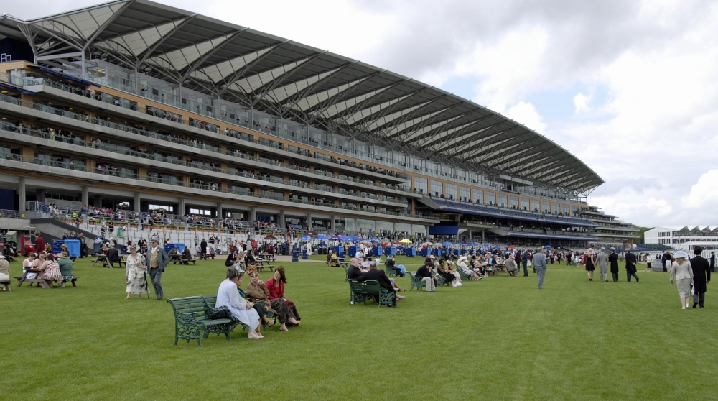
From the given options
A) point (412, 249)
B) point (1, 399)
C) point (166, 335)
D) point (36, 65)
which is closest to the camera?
point (1, 399)

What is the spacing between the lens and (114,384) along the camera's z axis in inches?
263

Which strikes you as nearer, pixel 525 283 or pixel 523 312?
pixel 523 312

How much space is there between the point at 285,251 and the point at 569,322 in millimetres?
37906

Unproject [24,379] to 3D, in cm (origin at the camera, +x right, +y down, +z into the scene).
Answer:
(-402, 215, 681)

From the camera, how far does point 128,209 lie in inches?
2170

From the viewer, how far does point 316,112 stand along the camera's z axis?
73750 mm

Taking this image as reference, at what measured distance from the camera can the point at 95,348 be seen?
28.3 feet

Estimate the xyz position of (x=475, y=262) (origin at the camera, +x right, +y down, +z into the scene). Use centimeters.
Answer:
(572, 305, 2784)

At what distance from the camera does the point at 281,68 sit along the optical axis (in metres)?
59.5

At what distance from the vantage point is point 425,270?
19156mm

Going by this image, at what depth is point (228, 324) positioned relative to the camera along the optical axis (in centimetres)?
981

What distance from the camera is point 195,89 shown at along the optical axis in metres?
62.8

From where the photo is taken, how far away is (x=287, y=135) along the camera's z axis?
72250 millimetres

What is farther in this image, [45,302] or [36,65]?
[36,65]

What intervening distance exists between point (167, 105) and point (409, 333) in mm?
52157

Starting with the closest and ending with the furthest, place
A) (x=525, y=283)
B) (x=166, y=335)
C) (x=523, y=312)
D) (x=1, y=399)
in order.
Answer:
(x=1, y=399) < (x=166, y=335) < (x=523, y=312) < (x=525, y=283)

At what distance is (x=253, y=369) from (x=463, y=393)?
2786 mm

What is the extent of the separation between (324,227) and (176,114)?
28553mm

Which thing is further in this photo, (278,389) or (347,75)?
(347,75)

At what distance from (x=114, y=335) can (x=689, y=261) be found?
14.3 m

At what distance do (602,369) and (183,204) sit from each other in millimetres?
55551

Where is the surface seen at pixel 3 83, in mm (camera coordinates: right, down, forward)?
(-26856, -8825, 42938)
